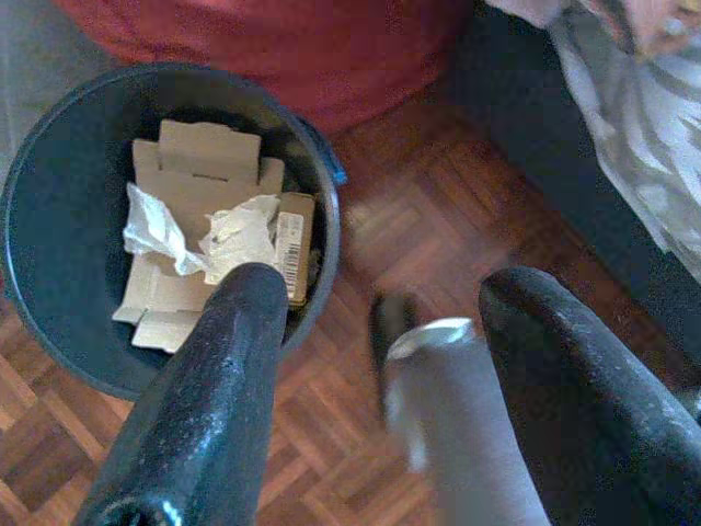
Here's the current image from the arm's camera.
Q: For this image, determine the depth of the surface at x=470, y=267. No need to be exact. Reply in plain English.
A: Approximately 65cm.
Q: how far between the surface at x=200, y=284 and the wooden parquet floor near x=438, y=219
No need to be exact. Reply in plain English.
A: I'd say 34cm.
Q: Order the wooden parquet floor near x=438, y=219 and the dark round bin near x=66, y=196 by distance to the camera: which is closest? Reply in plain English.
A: The dark round bin is nearer the lens.
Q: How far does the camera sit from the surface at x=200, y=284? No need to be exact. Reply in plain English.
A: 52cm or so.
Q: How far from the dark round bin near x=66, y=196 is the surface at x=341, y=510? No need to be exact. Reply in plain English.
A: Roughly 57cm in a straight line.
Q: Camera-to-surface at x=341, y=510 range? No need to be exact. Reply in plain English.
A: 67cm.
